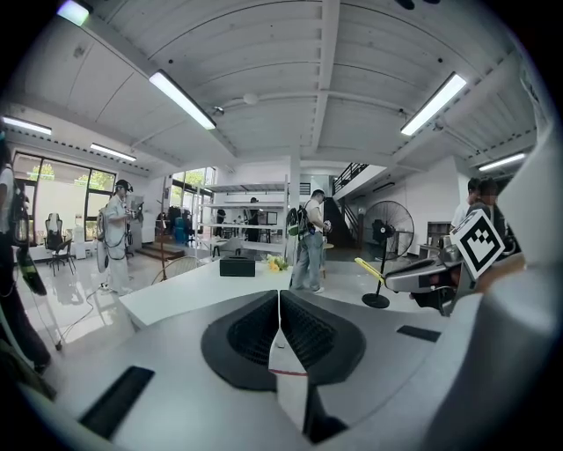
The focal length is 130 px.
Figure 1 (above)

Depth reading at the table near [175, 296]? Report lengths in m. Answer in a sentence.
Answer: The camera is separated from the table near [175, 296] by 0.42 meters.
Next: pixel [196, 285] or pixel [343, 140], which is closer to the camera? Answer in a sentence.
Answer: In the depth comparison of pixel [196, 285] and pixel [343, 140], the closer one is pixel [196, 285].
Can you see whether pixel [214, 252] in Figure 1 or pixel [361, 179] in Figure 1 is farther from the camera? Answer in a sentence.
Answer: Between pixel [214, 252] in Figure 1 and pixel [361, 179] in Figure 1, the greater distance from the camera belongs to pixel [361, 179] in Figure 1.
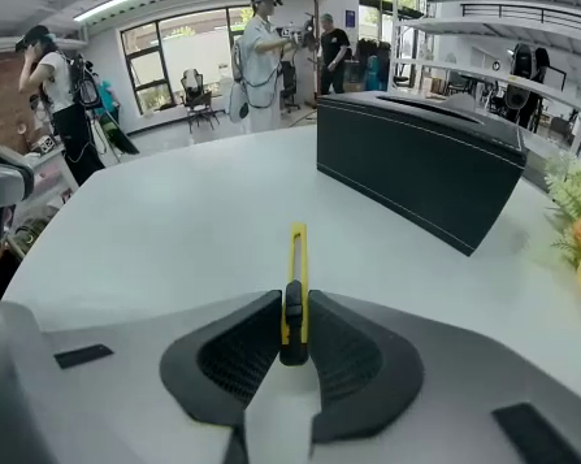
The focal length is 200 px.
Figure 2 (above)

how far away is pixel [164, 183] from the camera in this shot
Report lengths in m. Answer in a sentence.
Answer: Pixel [164, 183] lies at roughly 0.26 meters from the camera.
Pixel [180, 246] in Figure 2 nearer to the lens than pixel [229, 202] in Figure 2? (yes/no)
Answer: Yes
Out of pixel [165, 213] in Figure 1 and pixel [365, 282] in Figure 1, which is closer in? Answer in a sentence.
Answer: Checking pixel [165, 213] in Figure 1 against pixel [365, 282] in Figure 1, the one with less depth is pixel [365, 282] in Figure 1.
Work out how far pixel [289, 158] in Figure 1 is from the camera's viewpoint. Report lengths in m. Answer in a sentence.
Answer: The z-distance from the camera to pixel [289, 158] in Figure 1 is 2.87 meters.
